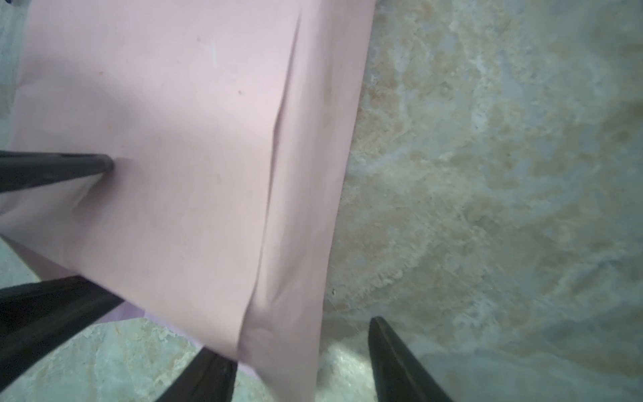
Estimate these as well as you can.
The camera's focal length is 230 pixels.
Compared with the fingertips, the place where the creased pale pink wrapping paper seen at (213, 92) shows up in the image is higher.
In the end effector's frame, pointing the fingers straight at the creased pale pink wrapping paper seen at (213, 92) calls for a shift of 3.2 cm left and 8.4 cm up.
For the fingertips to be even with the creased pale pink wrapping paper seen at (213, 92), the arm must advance 1.9 cm.
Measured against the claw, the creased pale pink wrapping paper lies left.
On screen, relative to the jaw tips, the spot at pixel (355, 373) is lower.
